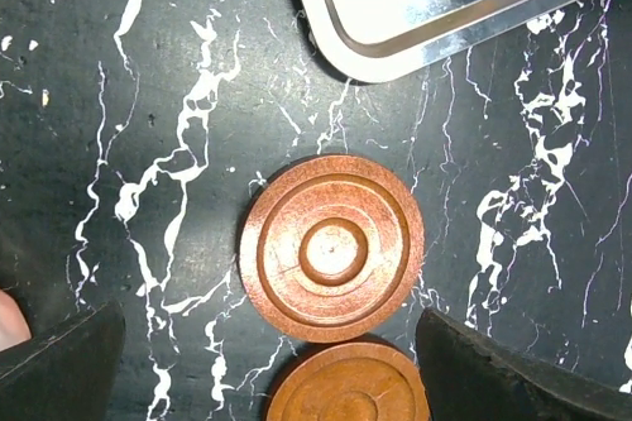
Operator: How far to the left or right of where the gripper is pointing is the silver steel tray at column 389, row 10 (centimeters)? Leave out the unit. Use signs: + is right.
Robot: 6.3
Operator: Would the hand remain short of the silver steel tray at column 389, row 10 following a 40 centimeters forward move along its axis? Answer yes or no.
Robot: No.
